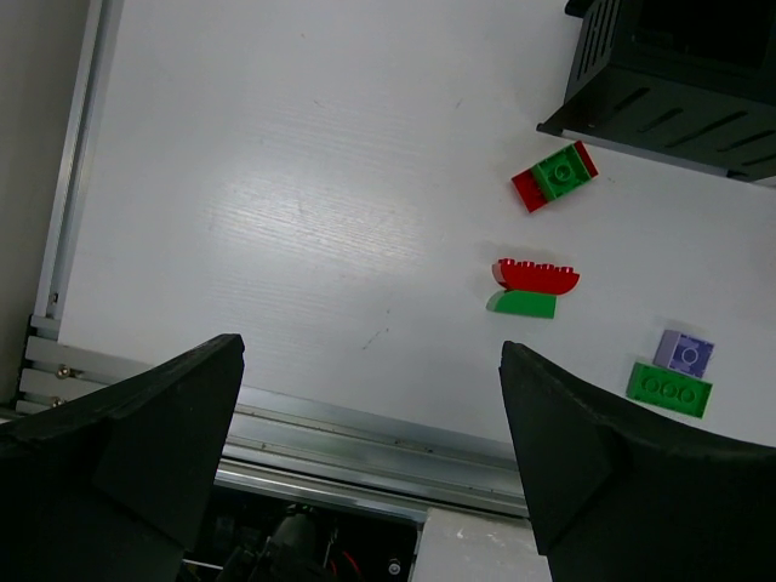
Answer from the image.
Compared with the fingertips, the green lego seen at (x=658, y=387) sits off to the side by 0.233 m to the right.
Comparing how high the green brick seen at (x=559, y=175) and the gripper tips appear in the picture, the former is higher.
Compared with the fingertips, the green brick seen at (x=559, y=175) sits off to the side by 0.139 m to the right.
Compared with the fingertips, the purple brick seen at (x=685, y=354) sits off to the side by 0.250 m to the right.
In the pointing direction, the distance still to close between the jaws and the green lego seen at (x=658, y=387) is 0.112 m.
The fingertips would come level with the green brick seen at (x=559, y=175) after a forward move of 0.229 m.
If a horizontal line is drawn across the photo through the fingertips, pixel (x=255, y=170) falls above it.
